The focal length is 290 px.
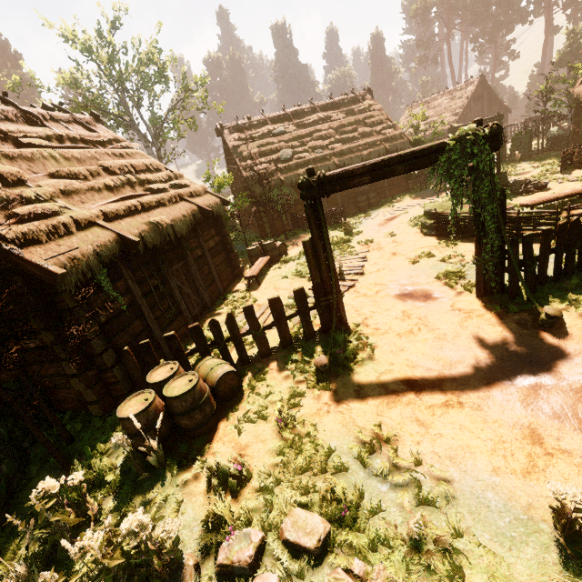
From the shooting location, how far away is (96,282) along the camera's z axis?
6555mm

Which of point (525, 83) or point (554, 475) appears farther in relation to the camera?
point (525, 83)

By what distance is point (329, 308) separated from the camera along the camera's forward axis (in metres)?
7.08

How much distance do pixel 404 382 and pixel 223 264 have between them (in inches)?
362

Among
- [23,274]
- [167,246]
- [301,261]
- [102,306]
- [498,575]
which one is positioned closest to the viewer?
[498,575]

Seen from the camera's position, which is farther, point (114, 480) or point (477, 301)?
point (477, 301)

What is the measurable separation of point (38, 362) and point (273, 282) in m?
7.26

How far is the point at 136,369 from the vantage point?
634cm

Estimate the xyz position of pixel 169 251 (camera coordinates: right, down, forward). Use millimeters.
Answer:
(-3852, -1255, 9234)

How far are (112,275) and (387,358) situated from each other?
260 inches

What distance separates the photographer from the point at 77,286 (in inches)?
242

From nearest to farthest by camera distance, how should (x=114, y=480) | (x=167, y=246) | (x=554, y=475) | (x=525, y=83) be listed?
(x=554, y=475) < (x=114, y=480) < (x=167, y=246) < (x=525, y=83)

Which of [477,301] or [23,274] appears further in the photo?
[477,301]

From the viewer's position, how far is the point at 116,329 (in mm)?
6895

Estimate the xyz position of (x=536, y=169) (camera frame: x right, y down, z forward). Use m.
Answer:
(14.69, -7.27, 17.44)

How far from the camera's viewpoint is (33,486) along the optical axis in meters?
5.23

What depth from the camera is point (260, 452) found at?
15.2ft

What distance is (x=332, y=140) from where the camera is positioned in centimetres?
2047

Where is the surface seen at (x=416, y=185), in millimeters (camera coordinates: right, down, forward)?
(10091, -8550, 23484)

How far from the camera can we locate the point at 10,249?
5.03m

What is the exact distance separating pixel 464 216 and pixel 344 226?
6504mm

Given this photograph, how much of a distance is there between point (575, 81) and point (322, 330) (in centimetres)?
2729

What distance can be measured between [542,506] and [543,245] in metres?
5.25
